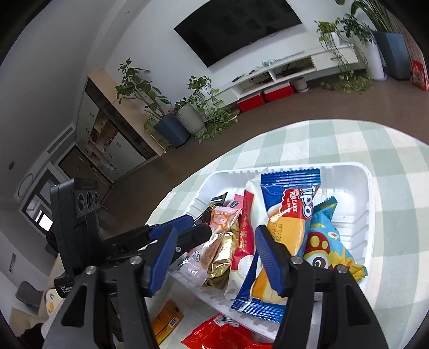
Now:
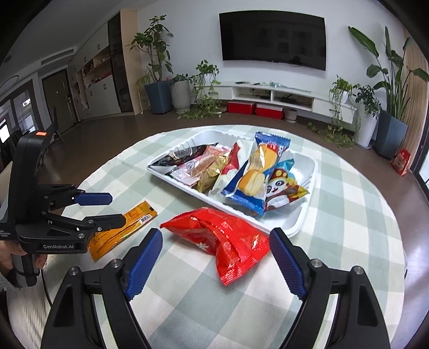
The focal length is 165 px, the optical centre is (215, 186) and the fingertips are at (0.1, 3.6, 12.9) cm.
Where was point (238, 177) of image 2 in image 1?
[251, 280]
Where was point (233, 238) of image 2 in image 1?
out of view
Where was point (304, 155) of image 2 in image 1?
[345, 165]
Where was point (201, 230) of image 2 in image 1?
out of view
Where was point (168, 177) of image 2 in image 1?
[178, 274]
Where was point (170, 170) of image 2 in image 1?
[181, 261]
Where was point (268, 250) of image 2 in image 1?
out of view
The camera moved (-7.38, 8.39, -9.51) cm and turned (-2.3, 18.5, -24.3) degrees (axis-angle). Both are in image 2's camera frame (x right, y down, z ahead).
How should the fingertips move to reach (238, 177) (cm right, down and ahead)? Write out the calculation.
Same point in image 1: (251, 280)
Lens distortion: too large to triangulate
Estimated depth ~ 21.9 cm
Right of the camera = (x - centre x) * depth / focal length = (238 - 215) * 21.9 / 165 = 3.1 cm
Down from the camera = (y - centre y) * depth / focal length = (177 - 186) * 21.9 / 165 = -1.2 cm
From the fingertips = (right, down, depth) - fingertips = (3.1, -1.2, 21.9) - (0.1, 3.6, 12.9) = (3.0, -4.8, 9.0) cm
If I closed now, would that point be between the fingertips? no
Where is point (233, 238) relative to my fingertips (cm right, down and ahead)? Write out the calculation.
Same point in image 1: out of view, so can't triangulate
Estimated depth ~ 15.5 cm
Right of the camera ~ 1.8 cm
Down from the camera ~ 5.1 cm
From the fingertips = (right, down, depth) - fingertips = (1.8, 5.1, 15.5) - (0.1, 3.6, 12.9) = (1.7, 1.5, 2.6) cm
If I closed now, would that point be between the fingertips? no
